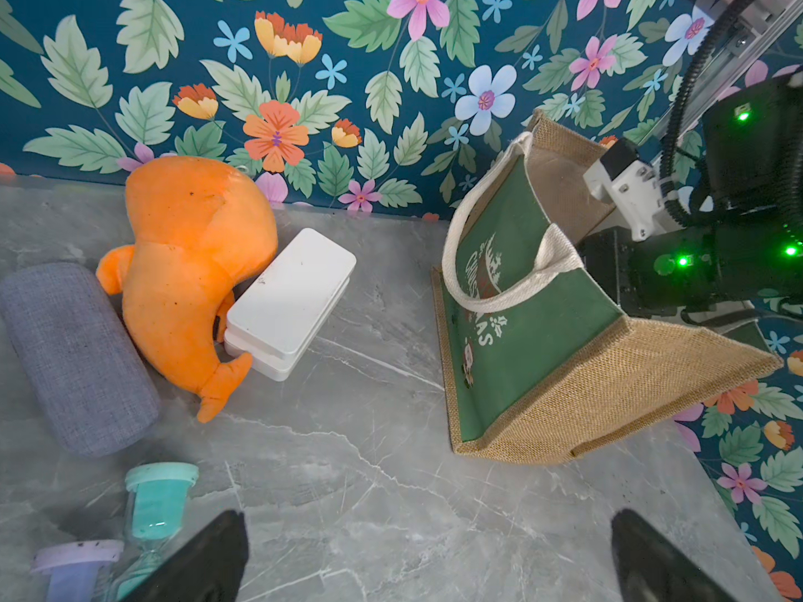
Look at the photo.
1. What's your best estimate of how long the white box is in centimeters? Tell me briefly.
I'd say 13.6 cm.
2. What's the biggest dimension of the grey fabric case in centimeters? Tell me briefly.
Somewhere around 15.4 cm.
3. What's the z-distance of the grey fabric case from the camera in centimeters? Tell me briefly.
26.7 cm or so.
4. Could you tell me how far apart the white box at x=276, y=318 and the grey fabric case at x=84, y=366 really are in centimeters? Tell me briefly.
Best guess: 13.3 cm.
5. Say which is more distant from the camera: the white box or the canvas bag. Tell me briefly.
That would be the white box.
